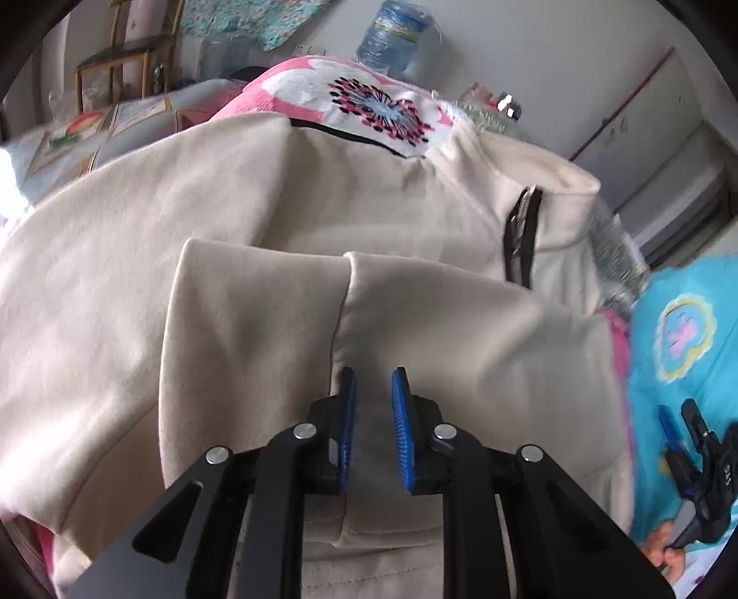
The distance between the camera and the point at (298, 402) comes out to 10 cm.
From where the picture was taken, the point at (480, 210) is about 22 cm away.
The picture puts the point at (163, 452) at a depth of 7 cm.
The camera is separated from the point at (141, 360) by 8 cm.
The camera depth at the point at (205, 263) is 9 cm.
